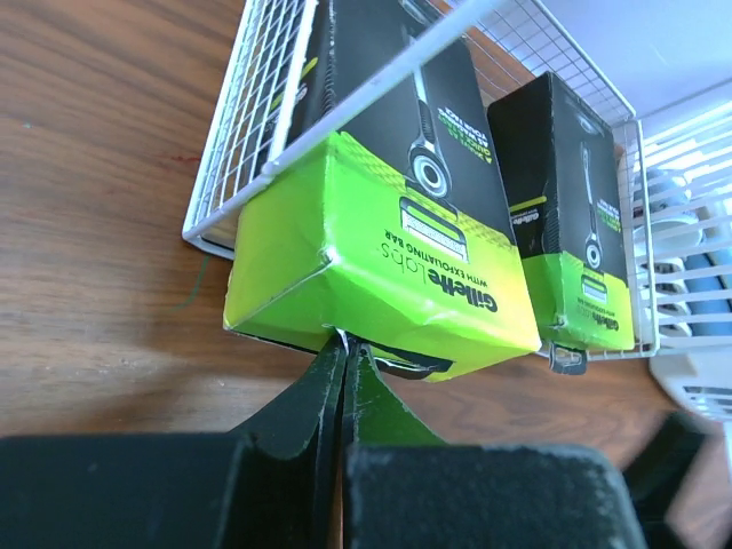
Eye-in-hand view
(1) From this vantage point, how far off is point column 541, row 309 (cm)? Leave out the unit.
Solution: 27.1
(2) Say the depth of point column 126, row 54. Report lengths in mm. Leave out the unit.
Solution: 193
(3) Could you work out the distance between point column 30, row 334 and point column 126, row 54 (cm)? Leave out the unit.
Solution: 12.4
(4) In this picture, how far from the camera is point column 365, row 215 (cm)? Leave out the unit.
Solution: 12.1
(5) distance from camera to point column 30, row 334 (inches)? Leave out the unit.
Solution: 6.1
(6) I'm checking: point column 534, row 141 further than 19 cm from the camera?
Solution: Yes
